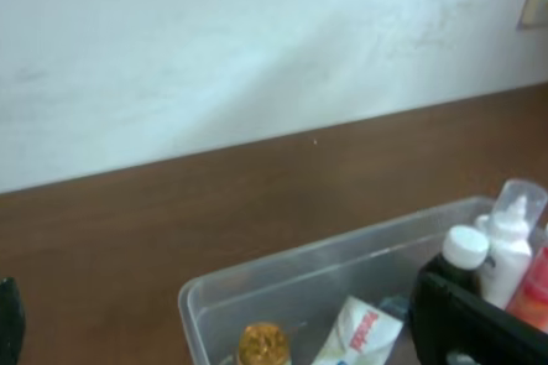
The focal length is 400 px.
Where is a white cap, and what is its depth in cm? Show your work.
Pixel: (464, 248)
Opposite edges: (455, 266), (473, 229)
Apparent size = √((473 − 455)² + (266 − 229)²) = 41 px
Physical size ≈ 3.4 cm
Distance = focal length × physical size / apparent size = 400 × 3.4 / 41 = 33.2 cm
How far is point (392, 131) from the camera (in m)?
0.700
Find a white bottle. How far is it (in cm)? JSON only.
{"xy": [504, 269], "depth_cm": 33.7}
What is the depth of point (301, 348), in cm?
37.4
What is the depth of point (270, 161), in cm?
63.8
